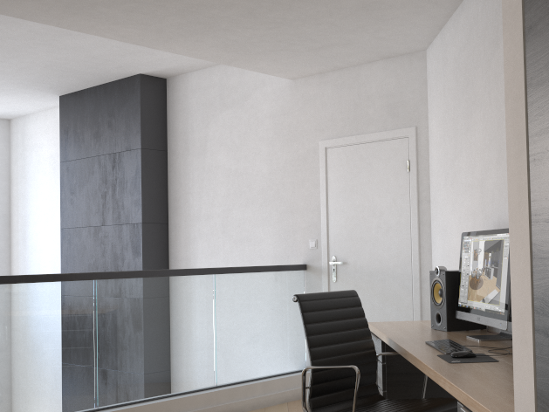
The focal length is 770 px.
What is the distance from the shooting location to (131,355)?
531cm

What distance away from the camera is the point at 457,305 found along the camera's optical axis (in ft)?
13.4

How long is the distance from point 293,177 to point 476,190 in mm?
2536

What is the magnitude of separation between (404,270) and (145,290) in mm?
1931

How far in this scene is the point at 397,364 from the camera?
4190 mm

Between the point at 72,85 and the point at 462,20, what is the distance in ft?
16.1

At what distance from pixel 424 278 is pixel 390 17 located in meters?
1.94

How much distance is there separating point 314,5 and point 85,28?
5.12 feet

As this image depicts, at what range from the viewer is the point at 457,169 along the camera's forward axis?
4.84m

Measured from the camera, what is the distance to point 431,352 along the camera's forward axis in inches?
130

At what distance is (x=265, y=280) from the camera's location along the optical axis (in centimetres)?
625

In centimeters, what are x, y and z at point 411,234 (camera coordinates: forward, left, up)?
(582, -104, -22)

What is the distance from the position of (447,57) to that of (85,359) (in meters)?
3.08

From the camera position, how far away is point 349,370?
3806 mm

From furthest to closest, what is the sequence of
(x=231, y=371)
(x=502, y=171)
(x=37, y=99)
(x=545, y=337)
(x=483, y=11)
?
(x=37, y=99) > (x=231, y=371) > (x=483, y=11) > (x=502, y=171) > (x=545, y=337)

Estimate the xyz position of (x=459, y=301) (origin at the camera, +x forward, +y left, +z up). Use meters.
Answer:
(4.05, -0.98, -0.51)

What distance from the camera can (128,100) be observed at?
7.91m

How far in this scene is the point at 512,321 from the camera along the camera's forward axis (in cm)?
183

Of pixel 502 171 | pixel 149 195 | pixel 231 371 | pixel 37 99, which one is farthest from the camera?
pixel 37 99

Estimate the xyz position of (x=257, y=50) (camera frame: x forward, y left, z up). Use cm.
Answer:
(578, 12, 115)

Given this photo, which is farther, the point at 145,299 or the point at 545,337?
the point at 145,299

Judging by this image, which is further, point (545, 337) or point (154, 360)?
point (154, 360)

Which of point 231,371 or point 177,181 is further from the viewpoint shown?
point 177,181
